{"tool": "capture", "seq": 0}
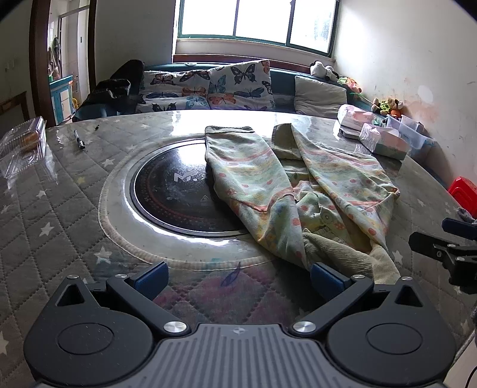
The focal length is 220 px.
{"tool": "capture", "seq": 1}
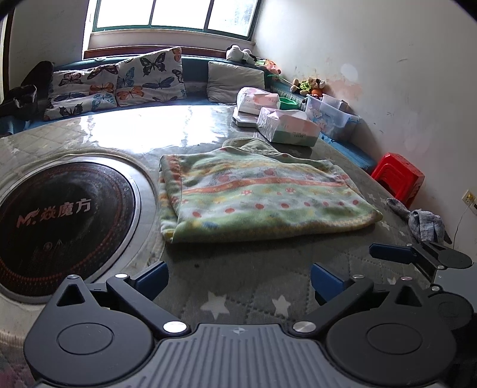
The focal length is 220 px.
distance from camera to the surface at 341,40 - 55.6 inches
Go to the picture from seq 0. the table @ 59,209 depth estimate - 9.0 inches
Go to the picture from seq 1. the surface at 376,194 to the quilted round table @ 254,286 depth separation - 8.2 inches
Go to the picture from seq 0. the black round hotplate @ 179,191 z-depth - 11.3 inches
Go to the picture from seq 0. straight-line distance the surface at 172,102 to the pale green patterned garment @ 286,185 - 63.7 inches
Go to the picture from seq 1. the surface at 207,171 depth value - 11.3 inches
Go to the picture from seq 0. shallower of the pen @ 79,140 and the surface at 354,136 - the pen @ 79,140
